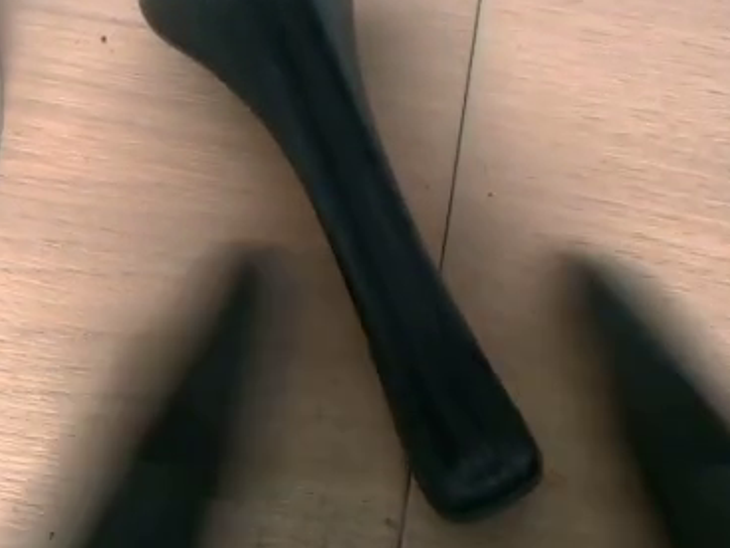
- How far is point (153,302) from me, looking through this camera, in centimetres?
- Approximately 13.7 cm
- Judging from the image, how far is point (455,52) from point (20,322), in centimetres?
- Approximately 11.4 cm
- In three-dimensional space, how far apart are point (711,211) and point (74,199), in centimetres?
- Approximately 14.2 cm
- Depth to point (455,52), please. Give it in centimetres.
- Approximately 15.6 cm
